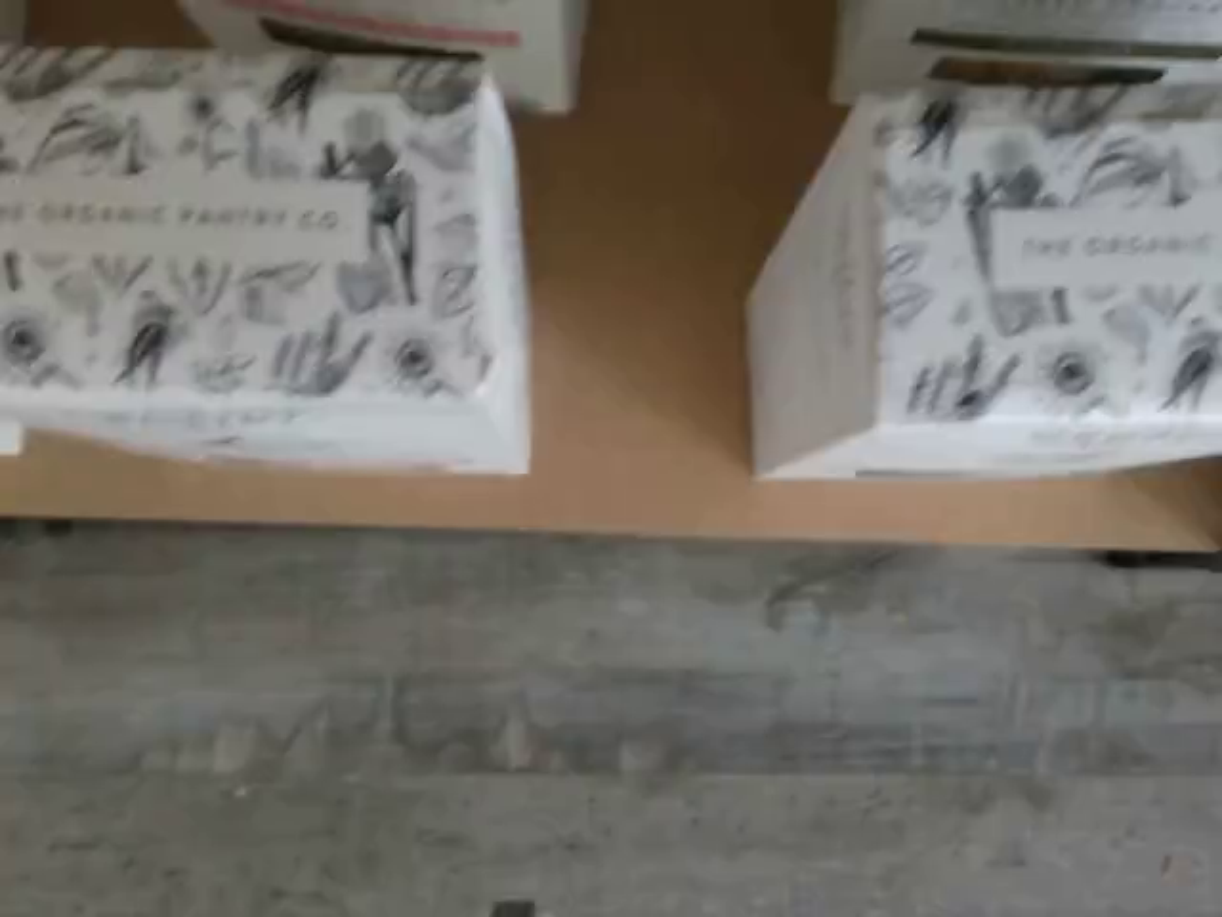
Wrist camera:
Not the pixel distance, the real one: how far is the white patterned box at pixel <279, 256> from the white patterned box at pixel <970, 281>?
approx 13 cm
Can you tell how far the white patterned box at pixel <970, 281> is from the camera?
Roughly 21 cm.
